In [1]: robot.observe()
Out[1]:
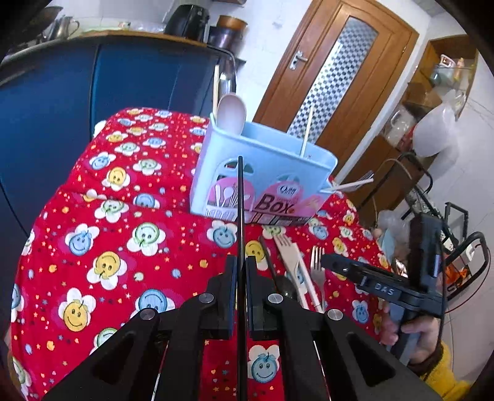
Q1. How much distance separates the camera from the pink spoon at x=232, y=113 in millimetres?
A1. 149 mm

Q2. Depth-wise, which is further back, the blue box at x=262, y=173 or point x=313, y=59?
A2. point x=313, y=59

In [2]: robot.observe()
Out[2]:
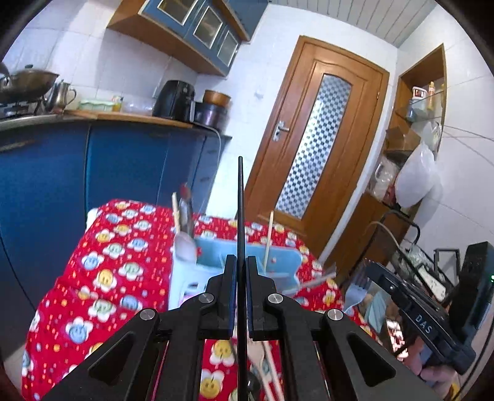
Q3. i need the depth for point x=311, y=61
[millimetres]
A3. 1159 mm

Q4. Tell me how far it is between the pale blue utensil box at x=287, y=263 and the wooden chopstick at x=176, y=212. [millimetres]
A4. 194 mm

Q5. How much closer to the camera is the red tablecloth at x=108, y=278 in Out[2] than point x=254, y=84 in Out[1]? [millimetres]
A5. 1058 mm

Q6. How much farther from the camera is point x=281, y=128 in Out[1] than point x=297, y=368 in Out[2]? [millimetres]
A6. 1409 mm

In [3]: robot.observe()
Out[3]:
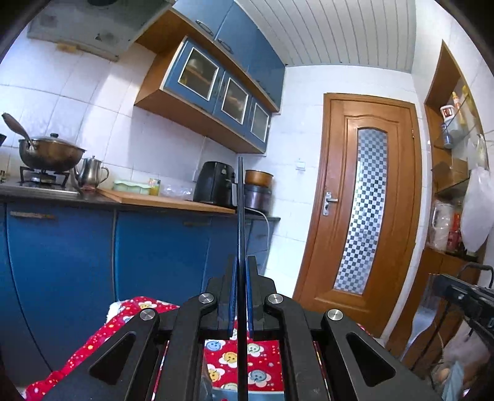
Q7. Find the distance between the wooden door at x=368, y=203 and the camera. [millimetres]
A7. 1186 mm

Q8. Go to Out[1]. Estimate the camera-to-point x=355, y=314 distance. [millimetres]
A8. 195 mm

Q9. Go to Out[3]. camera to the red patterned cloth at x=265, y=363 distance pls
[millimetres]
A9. 249 mm

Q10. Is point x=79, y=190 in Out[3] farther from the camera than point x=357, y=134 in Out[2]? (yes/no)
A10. no

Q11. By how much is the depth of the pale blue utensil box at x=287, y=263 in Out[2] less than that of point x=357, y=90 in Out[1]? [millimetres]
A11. 743 mm

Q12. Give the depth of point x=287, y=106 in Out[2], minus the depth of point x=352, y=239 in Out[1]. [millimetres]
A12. 1042 mm

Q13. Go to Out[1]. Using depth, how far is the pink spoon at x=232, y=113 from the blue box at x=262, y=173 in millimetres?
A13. 72 mm

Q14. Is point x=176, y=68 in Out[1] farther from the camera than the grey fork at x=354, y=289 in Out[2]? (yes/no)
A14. yes

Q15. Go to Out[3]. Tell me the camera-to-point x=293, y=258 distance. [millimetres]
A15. 1454 mm

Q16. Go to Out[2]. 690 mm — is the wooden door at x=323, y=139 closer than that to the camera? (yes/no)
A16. no

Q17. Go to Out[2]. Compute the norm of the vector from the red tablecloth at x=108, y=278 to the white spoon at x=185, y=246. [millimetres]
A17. 175 mm

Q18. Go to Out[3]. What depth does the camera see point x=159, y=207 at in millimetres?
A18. 625 mm

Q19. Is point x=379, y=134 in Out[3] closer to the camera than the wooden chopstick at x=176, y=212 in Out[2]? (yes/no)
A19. no

